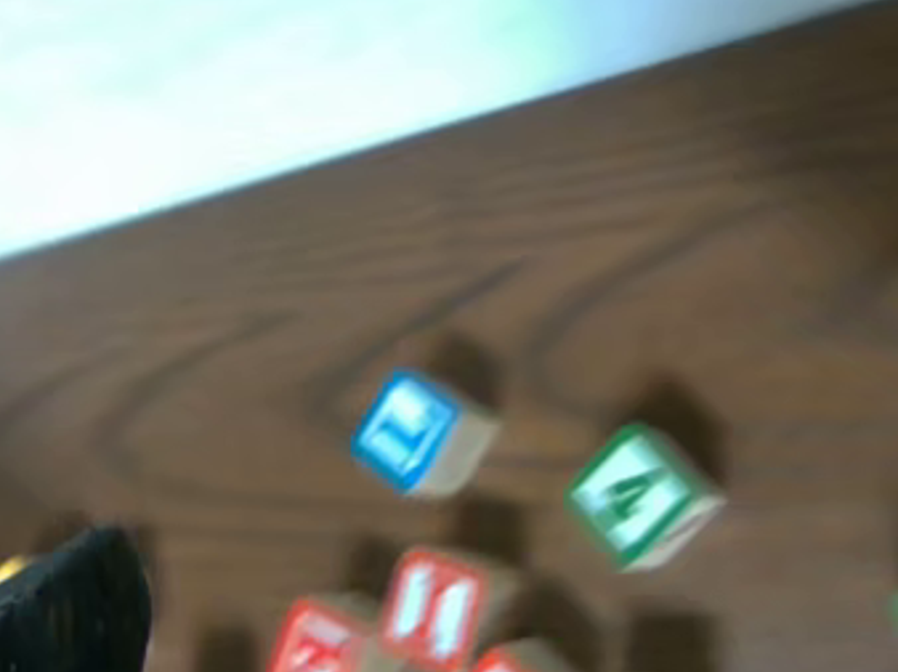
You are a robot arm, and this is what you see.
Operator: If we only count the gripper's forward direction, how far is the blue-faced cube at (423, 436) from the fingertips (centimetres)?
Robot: 15.9 centimetres in the pointing direction.
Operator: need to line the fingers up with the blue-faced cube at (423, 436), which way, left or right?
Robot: Left, I think.
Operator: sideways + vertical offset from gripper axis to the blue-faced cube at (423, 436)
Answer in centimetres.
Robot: Move 4.3 centimetres left and 9.7 centimetres down.
